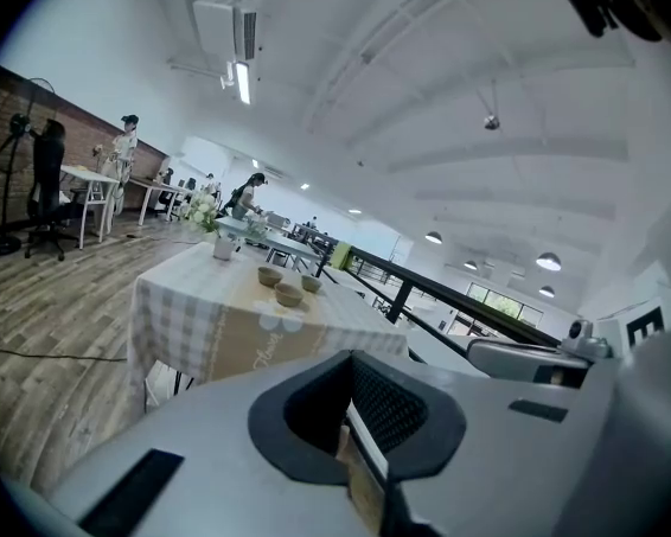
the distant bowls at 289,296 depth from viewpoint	0.59 metres
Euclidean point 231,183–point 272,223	2.34 metres
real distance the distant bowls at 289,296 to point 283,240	1.73 metres
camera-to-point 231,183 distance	4.71 metres
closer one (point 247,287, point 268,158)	point 247,287
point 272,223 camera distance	4.03 metres
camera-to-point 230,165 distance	4.59 metres
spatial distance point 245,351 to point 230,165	6.06 metres
